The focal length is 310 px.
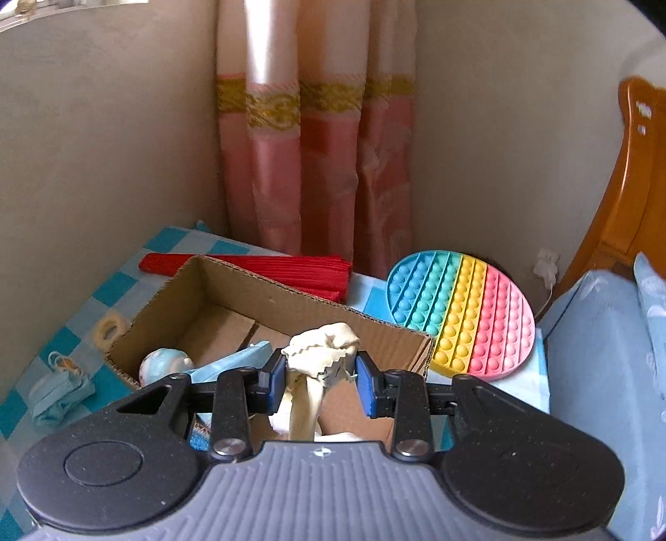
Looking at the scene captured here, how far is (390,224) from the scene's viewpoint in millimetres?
870

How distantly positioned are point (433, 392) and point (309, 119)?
452 mm

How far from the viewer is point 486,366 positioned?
11.02 inches

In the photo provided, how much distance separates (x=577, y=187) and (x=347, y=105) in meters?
0.816

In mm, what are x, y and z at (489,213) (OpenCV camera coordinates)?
(546, -238, 896)

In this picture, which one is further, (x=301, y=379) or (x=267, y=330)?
(x=267, y=330)

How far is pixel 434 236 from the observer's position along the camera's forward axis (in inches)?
40.54

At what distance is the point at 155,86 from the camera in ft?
1.033

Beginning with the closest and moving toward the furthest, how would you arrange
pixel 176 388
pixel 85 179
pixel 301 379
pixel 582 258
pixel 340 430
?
pixel 176 388, pixel 301 379, pixel 340 430, pixel 85 179, pixel 582 258

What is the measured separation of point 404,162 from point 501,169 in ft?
1.022

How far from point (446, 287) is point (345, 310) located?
178mm

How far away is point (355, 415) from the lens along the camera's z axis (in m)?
0.244

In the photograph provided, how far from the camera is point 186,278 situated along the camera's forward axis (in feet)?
0.902

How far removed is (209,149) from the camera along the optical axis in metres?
0.485

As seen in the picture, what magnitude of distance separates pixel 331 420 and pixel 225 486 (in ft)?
0.697

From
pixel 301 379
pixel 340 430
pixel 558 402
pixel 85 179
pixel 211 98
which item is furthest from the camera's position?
pixel 558 402

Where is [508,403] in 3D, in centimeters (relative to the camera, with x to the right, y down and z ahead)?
(5.3, 3.3, 7.2)

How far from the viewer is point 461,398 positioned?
0.077 m

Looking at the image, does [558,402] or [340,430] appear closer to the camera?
[340,430]

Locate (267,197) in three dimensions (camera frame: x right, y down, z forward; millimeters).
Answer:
(-82, -129, 433)

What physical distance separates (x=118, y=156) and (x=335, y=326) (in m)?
0.370

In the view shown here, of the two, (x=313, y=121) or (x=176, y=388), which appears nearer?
(x=176, y=388)

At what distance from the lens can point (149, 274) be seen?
367 mm
